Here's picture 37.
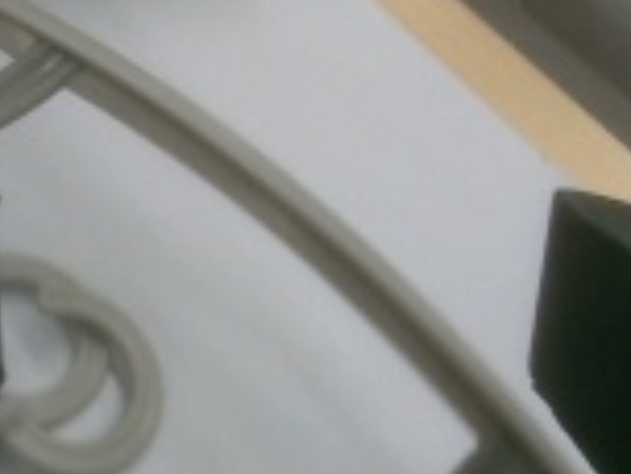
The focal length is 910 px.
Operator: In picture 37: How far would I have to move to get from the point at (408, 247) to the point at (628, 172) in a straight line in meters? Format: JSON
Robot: {"value_m": 0.195}
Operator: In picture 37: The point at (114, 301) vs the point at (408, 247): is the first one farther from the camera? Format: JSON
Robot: {"value": false}
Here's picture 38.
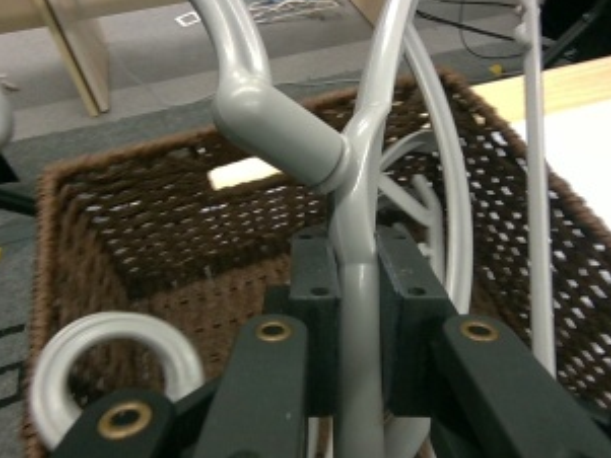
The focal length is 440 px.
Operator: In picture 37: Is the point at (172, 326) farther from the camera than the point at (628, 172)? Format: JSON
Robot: {"value": false}
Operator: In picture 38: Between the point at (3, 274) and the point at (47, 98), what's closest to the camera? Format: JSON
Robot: {"value": "point at (3, 274)"}
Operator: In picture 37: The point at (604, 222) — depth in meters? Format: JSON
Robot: {"value_m": 0.095}
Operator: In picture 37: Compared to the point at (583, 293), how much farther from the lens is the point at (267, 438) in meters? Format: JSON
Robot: {"value_m": 0.220}
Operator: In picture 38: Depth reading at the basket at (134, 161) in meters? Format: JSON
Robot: {"value_m": 0.261}
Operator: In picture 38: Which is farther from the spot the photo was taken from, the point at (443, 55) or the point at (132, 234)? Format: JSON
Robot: {"value": "point at (443, 55)"}
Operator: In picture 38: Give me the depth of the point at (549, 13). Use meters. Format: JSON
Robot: {"value_m": 1.515}
